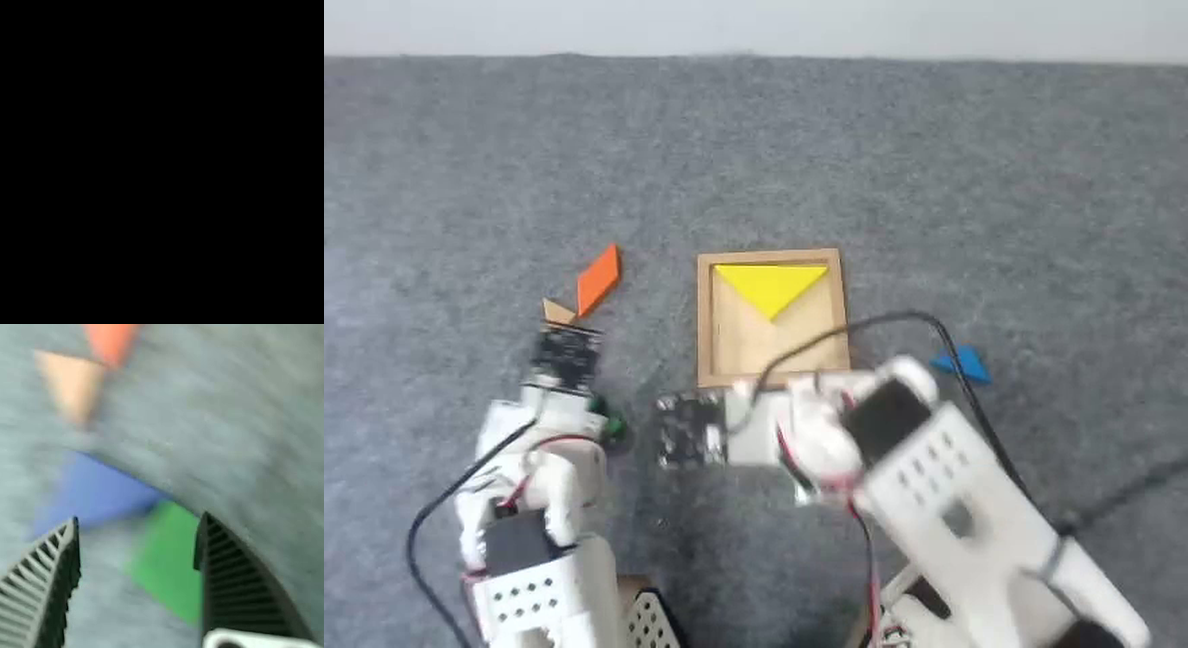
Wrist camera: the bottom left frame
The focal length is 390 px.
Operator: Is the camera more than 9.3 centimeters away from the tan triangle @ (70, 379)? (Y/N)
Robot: Y.
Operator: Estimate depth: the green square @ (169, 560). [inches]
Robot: About 5.8 inches from the camera.
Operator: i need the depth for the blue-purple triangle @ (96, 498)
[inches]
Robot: It's roughly 6.3 inches from the lens.
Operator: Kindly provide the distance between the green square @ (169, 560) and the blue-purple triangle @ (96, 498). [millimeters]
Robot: They're about 40 millimeters apart.
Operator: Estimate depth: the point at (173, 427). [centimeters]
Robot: I'd estimate 16.8 centimeters.
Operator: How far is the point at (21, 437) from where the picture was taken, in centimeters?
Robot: Somewhere near 18.2 centimeters.
